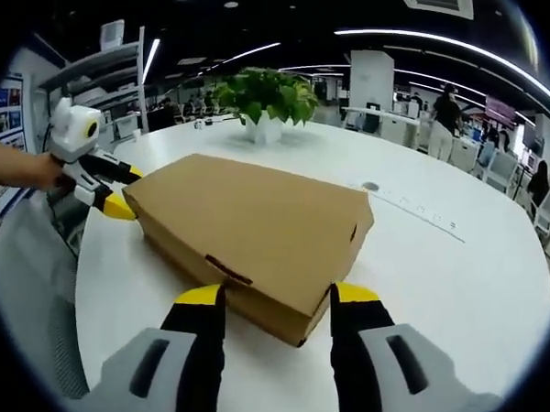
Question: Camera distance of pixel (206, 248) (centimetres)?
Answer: Estimated at 12.8 centimetres.

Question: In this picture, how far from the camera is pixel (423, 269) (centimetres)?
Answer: Approximately 20.0 centimetres.

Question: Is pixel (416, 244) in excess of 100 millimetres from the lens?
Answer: Yes

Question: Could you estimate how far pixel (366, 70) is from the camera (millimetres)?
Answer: That's 3903 millimetres.

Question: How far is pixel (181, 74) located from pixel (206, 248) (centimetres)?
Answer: It's about 702.7 centimetres.

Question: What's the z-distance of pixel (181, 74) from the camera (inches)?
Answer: That's 185.9 inches.

